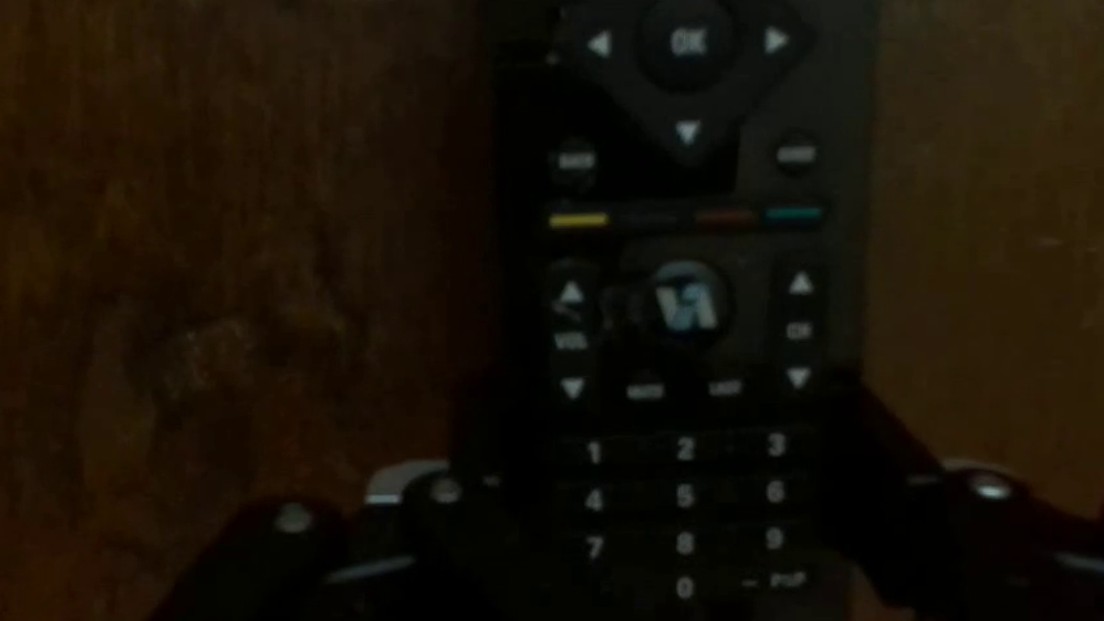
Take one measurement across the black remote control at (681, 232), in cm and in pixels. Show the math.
True size ≈ 5.4 cm
Opposite edges: (504, 229), (862, 236)
Apparent size = √((862 - 504)² + (236 - 229)²) = 358 px
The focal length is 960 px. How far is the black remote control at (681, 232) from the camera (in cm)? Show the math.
Depth = focal length · true size / apparent size = 960 · 5.4 / 358 = 14.5 cm
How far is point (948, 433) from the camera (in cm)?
17.9
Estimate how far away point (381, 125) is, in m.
0.160
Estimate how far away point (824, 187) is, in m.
0.142
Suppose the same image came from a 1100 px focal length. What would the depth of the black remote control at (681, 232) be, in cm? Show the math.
Depth = focal length · true size / apparent size = 1100 · 5.4 / 358 = 16.6 cm
